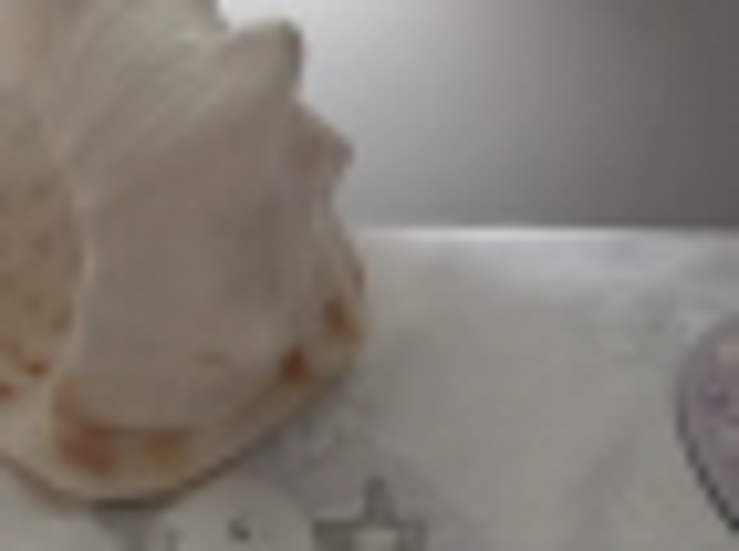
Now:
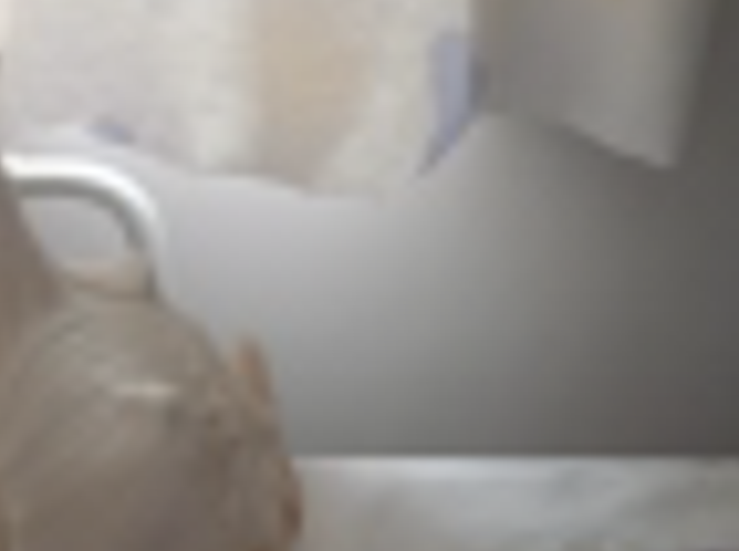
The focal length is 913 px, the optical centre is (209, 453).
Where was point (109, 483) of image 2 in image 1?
[208, 142]
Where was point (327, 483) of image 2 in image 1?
[381, 247]
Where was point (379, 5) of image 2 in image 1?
out of view
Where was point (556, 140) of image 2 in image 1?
out of view
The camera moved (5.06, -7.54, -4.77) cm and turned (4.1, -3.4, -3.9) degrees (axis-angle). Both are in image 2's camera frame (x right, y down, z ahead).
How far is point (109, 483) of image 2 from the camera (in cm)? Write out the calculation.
Match in image 1: (208, 142)
Lens distortion: too large to triangulate
Depth by eye: about 28.8 cm
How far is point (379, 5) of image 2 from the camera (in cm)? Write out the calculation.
Match in image 1: out of view, so can't triangulate
Depth by eye: about 42.4 cm
